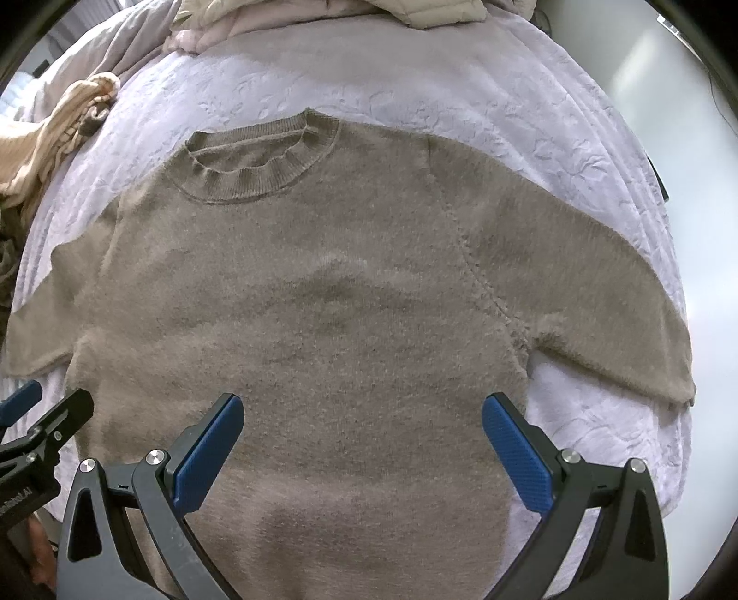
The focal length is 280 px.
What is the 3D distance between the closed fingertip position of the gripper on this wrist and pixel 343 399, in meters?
0.053

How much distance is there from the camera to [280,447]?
0.550 ft

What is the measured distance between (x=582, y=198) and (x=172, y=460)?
1.110 ft

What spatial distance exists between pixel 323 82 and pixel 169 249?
8.97 inches

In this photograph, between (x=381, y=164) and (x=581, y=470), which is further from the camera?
(x=381, y=164)

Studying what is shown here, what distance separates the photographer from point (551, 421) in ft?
0.547

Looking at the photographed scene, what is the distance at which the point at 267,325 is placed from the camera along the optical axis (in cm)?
18.4

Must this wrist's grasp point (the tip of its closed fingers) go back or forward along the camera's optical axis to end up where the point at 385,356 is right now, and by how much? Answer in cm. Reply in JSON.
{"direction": "forward", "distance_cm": 5.6}

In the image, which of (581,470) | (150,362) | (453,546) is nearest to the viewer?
(581,470)

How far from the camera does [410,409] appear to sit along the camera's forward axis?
0.579ft

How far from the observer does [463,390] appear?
0.584 feet

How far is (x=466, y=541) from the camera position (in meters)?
0.150

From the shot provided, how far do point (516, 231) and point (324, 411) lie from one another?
0.199 meters

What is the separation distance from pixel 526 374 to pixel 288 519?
19.8 cm

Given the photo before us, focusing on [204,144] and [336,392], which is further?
[204,144]

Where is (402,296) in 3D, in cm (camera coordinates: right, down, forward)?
(2.8, -1.1, 19.4)

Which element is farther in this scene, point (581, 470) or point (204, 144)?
point (204, 144)

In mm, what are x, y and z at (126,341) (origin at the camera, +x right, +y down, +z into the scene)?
(-207, 26, 184)

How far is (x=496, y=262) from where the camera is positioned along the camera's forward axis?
0.643 feet

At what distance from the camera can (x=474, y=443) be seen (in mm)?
169

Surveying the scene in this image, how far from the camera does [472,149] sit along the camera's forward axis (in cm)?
21.2

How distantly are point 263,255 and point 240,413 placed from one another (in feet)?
0.423

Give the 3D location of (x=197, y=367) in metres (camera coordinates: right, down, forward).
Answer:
(-0.119, 0.039, 0.178)

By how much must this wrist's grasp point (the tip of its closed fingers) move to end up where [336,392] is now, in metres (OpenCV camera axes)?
(-0.018, 0.015, 0.049)

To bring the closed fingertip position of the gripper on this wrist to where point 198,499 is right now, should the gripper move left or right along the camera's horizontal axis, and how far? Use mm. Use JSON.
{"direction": "left", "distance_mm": 52}

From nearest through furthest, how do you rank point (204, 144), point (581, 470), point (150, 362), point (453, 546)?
point (581, 470) < point (453, 546) < point (150, 362) < point (204, 144)

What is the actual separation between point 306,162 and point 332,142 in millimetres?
29
